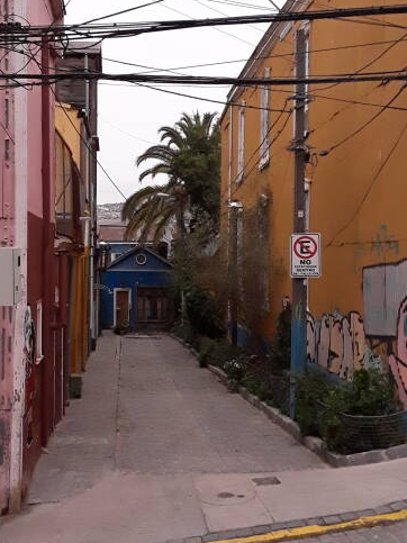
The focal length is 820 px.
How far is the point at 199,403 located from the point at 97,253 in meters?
16.0

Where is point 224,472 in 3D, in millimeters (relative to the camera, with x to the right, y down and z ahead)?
(243, 2405, 9877)

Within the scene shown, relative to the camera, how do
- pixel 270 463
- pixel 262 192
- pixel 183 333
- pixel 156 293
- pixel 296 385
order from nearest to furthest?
1. pixel 270 463
2. pixel 296 385
3. pixel 262 192
4. pixel 183 333
5. pixel 156 293

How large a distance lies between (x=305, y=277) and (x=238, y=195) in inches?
500

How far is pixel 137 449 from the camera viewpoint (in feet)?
37.3

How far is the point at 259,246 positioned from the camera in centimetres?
1969

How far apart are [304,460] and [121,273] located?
97.4 ft

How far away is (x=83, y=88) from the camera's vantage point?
1811cm

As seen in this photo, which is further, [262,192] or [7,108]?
[262,192]

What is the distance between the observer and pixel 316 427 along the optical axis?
1111cm

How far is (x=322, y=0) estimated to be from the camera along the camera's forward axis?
15.1 metres

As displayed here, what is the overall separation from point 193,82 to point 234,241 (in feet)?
40.9

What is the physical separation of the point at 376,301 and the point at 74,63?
8.94 metres

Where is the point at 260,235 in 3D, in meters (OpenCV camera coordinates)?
(1.37, -0.87, 19.89)

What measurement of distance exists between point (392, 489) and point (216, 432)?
4.56m

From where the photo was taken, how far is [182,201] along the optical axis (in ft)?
113

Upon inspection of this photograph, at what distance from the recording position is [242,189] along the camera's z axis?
2390 cm

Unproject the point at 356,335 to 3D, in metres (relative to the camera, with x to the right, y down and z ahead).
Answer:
(2.44, 1.02, 13.23)

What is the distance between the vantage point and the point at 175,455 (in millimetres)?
10888

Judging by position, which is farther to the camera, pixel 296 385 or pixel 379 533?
pixel 296 385

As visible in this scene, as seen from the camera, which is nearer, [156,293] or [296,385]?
[296,385]

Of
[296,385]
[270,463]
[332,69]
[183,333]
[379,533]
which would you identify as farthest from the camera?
[183,333]

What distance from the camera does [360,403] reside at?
1019 centimetres
